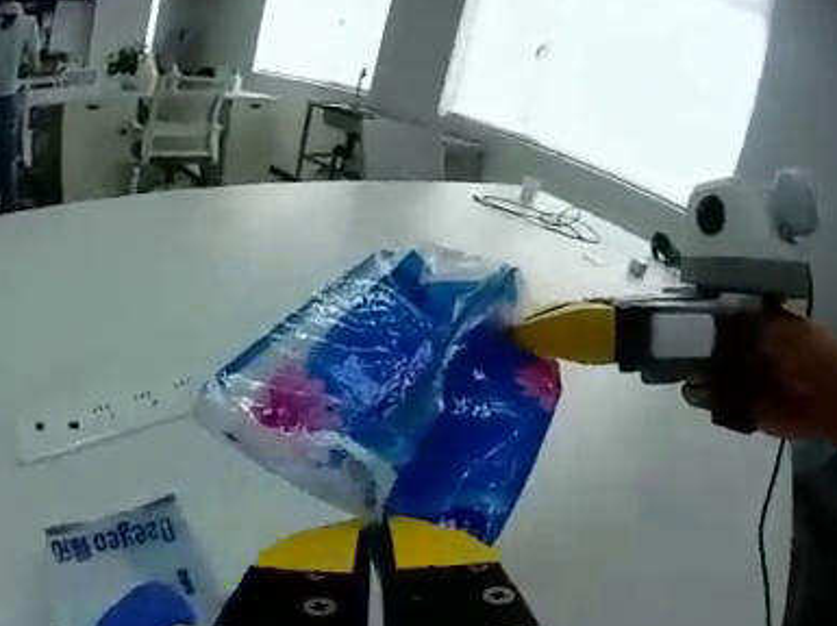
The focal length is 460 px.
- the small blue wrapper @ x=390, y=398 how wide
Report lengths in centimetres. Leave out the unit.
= 10
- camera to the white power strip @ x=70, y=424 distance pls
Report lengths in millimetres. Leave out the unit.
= 319
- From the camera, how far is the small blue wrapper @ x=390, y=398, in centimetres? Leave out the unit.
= 14
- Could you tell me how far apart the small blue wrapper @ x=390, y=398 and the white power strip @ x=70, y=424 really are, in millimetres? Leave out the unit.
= 327
